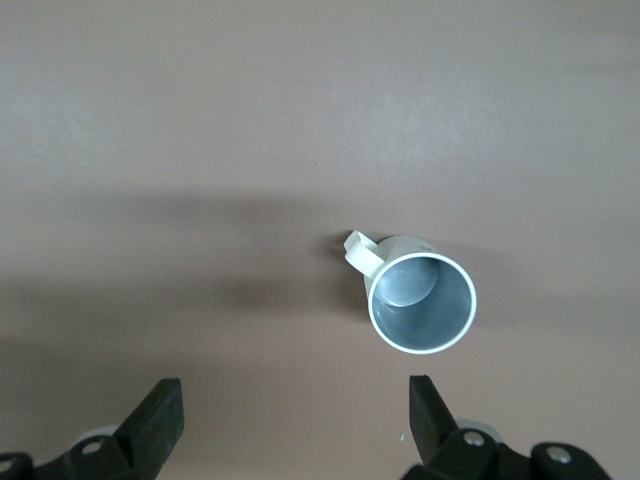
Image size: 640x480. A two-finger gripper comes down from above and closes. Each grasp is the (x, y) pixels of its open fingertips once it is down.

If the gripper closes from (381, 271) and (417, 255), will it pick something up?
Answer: No

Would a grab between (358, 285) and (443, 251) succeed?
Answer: Yes

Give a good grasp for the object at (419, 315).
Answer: [[358, 288], [437, 241]]

